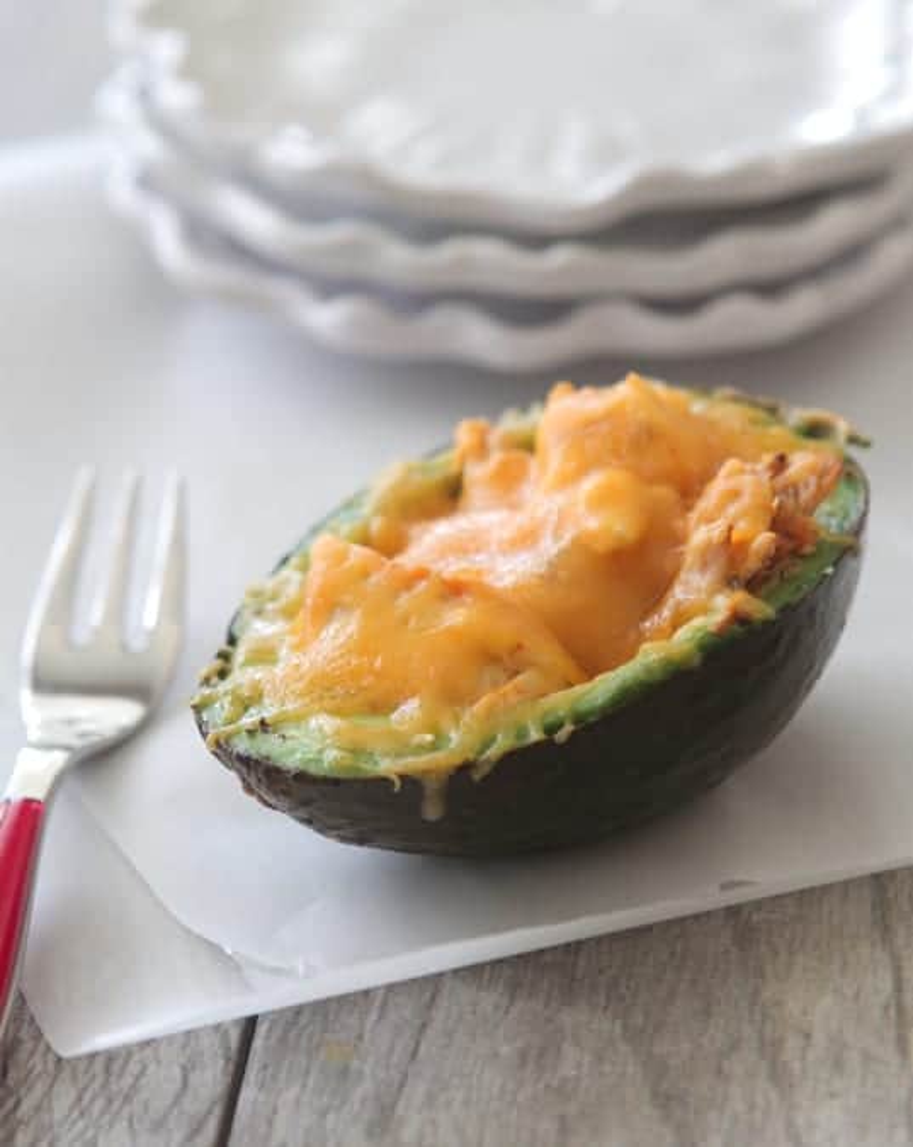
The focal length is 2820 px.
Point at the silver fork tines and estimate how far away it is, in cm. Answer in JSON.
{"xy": [106, 660], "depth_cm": 45.5}
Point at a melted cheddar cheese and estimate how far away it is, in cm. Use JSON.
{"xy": [536, 559], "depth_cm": 40.2}
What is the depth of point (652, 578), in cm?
40.1
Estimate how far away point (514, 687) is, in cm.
38.3
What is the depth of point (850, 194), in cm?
53.0
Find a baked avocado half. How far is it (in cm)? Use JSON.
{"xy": [544, 621], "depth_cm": 39.5}
